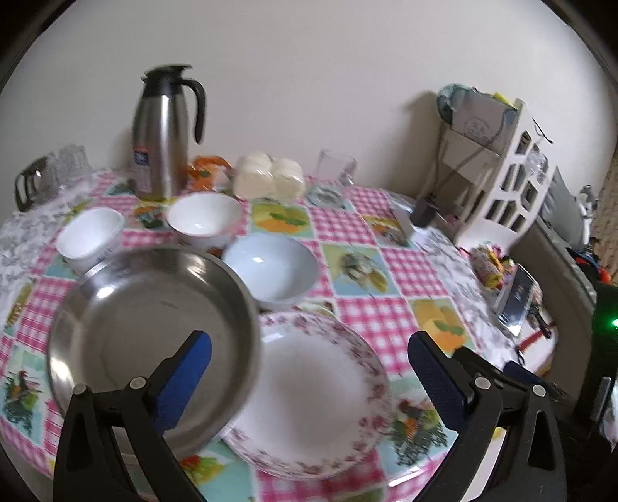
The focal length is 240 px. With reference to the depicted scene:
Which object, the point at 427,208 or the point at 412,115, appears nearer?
the point at 427,208

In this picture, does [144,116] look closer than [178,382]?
No

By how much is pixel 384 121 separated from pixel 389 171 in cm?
17.0

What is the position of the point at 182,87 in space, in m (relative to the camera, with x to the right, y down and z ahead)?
(-0.236, -0.334, 0.301)

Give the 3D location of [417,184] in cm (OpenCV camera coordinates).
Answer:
(38.2, -28.5, 73.2)

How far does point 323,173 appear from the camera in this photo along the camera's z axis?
0.47 meters

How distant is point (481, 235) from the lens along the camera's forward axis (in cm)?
56.3

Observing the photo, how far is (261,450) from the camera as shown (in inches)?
6.30

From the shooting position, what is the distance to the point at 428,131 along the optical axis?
1.993 ft

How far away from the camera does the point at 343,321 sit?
0.993ft

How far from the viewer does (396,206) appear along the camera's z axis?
2.005ft

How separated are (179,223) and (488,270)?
0.67 metres

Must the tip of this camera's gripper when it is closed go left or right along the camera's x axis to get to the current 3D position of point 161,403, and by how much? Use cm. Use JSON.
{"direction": "left", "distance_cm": 4.9}

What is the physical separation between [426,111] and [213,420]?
857mm

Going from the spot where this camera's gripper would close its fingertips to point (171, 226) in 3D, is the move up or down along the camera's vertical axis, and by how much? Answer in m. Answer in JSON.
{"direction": "up", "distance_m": 0.085}

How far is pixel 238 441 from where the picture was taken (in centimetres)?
15.4

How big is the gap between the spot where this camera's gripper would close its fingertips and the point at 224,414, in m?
0.10

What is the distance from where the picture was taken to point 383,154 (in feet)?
2.11

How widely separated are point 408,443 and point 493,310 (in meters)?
0.36

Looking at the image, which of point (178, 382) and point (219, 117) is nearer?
point (178, 382)

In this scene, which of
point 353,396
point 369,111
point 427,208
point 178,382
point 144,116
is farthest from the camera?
point 369,111

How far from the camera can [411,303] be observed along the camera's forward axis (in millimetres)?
357

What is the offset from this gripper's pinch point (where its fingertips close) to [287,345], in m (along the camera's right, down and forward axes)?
(-0.023, 0.053, 0.120)

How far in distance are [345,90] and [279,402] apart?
2.226 feet

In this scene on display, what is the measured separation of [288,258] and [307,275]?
39mm

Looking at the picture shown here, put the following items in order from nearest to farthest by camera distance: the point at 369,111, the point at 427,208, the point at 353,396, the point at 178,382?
the point at 178,382 < the point at 353,396 < the point at 427,208 < the point at 369,111

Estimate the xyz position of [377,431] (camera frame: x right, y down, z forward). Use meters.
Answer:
(0.067, 0.158, 0.179)
